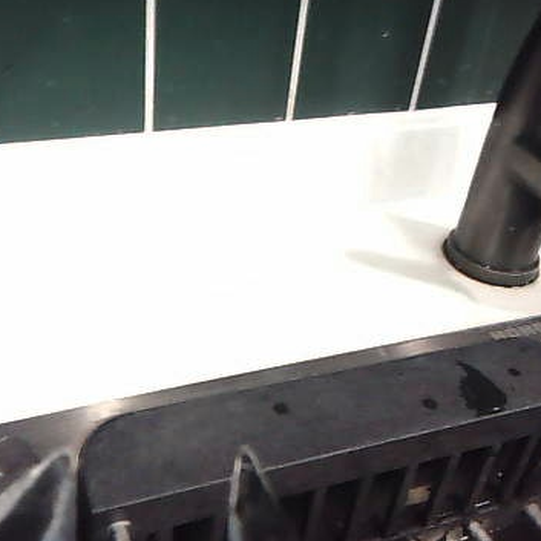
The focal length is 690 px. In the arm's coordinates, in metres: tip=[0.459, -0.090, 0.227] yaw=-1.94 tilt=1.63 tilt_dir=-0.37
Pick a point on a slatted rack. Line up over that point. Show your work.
Slatted rack: at (455, 515)
Where the gripper would land: below the picture
Offset right in the picture ≈ 0.114 m
Offset up in the picture ≈ 0.147 m
Picture right, in the arm's axes = (cos(yaw), sin(yaw)) = (cos(-1.94), sin(-1.94)) = (-0.361, -0.933)
Picture up, in the arm's axes = (-sin(yaw), cos(yaw)) = (0.933, -0.361)
Move = offset right × picture right + offset up × picture up = 0.114 × (-0.361, -0.933) + 0.147 × (0.933, -0.361) = (0.096, -0.159) m
New position = tip + move = (0.459, -0.090) + (0.096, -0.159) = (0.555, -0.249) m
Length of the move = √(0.096² + (-0.159)²) = 0.186 m
Lined up already (within 0.02 m)? 0.186 ≥ 0.02, so no
